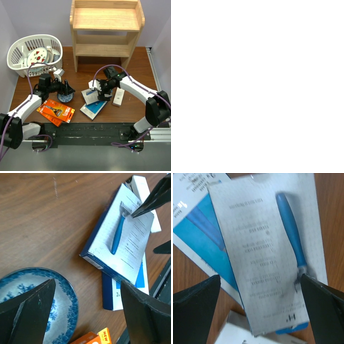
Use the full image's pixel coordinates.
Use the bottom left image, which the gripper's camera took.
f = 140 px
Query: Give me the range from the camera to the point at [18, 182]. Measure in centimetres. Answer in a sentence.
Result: That's 25.0 cm.
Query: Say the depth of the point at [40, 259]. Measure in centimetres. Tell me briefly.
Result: About 24.5 cm from the camera.
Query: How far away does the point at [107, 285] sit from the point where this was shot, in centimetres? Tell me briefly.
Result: Somewhere near 28.4 cm.
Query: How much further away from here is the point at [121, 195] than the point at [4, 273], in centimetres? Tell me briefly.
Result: Roughly 6.7 cm.
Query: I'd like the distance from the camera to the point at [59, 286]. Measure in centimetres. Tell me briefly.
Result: Estimated at 20.9 cm.
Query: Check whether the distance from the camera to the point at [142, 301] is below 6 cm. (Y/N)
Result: N
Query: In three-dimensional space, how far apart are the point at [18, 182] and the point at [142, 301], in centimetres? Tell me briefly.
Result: 27.7 cm or so.
